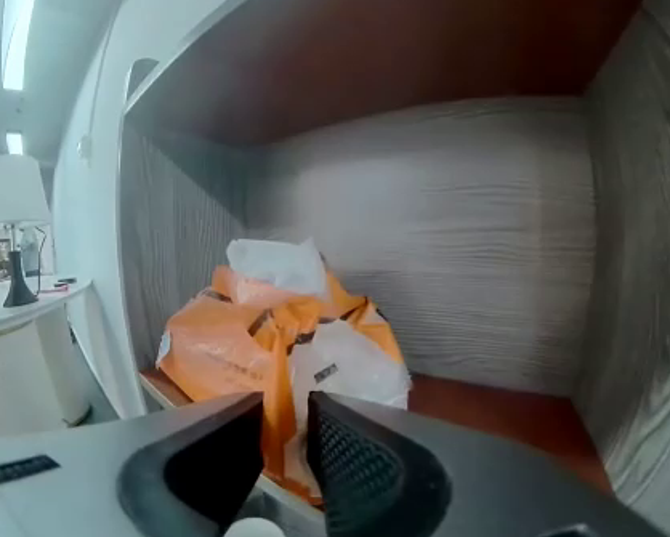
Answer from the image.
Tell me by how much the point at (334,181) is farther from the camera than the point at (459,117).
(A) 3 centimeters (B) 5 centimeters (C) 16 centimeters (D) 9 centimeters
B
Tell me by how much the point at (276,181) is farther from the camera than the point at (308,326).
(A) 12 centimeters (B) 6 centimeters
A
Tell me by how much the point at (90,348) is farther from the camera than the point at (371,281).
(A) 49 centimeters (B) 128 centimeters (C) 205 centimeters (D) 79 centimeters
D
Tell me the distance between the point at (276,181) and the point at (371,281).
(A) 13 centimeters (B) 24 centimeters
A
